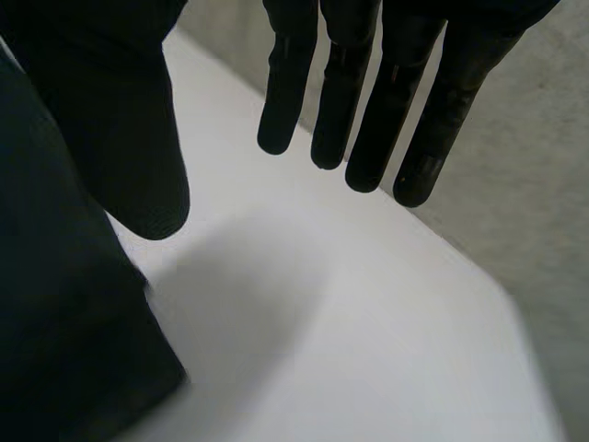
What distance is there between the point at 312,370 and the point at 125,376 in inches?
4.51

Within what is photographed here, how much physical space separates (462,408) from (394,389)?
0.270ft

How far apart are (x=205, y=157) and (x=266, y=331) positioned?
19.7cm

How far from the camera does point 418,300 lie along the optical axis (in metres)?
0.390

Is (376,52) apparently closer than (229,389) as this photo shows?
No

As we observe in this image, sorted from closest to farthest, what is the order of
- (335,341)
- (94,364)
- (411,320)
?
(94,364) → (335,341) → (411,320)

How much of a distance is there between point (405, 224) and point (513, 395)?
25.4 centimetres

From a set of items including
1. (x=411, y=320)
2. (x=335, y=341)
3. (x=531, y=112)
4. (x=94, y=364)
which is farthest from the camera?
(x=531, y=112)

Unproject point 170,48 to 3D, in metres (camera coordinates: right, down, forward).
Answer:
(-0.180, -0.253, 0.537)

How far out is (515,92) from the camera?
19.39 inches

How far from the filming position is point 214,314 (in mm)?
229

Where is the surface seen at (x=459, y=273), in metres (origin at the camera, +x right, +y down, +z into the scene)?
(0.244, 0.080, 0.522)

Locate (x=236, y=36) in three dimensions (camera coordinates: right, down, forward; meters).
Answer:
(-0.089, -0.298, 0.593)

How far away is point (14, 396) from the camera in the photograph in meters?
0.146

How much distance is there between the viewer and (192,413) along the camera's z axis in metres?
0.176

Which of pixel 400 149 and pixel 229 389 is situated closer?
pixel 229 389

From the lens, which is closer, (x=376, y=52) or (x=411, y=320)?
(x=411, y=320)

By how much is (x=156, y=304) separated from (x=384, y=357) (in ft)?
0.592

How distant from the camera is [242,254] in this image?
28.4 cm

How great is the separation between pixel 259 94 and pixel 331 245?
0.346m

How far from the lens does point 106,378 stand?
0.553ft

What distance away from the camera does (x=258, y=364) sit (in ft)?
0.714

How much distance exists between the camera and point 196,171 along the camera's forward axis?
33.6cm
